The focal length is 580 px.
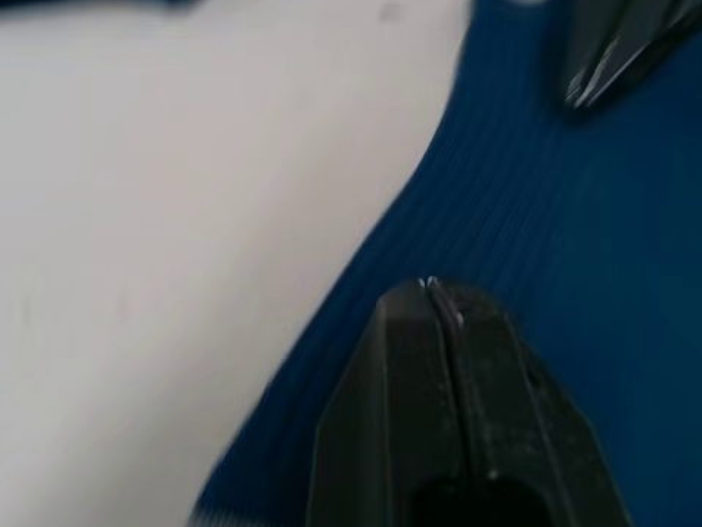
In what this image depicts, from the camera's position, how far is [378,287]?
0.11 m

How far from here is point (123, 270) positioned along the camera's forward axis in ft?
0.40

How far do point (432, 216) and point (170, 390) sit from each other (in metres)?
0.06

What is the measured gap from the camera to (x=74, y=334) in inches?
4.47

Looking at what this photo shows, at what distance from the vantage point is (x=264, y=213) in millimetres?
129

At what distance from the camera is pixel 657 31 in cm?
12.3

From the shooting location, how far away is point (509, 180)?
0.12 meters

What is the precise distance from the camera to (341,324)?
0.10 metres

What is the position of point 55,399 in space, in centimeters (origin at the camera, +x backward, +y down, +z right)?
(-10.6, 2.4, -5.3)

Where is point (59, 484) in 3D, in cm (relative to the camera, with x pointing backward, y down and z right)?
(-9.8, 3.6, -4.7)

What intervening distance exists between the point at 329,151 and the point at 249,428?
70 mm

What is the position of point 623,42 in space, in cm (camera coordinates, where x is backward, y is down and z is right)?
(-12.6, -4.9, 6.1)

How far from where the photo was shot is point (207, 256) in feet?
0.40

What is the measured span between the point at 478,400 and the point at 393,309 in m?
0.02

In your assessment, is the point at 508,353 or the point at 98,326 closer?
the point at 508,353

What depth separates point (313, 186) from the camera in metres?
0.13

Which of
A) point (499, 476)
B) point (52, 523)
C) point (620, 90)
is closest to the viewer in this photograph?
point (499, 476)

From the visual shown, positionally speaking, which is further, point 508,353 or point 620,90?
point 620,90

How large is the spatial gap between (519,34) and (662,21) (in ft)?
0.11

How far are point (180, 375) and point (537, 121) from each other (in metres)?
0.09

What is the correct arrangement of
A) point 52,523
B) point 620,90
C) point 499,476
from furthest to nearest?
point 620,90 → point 52,523 → point 499,476

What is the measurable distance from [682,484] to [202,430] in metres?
0.08
